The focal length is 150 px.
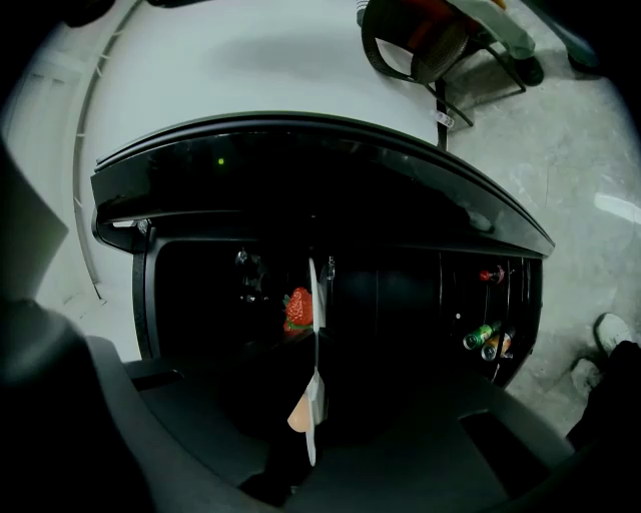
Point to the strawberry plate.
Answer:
(313,291)

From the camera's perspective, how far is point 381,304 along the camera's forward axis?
16.66 inches

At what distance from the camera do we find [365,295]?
41.7 centimetres
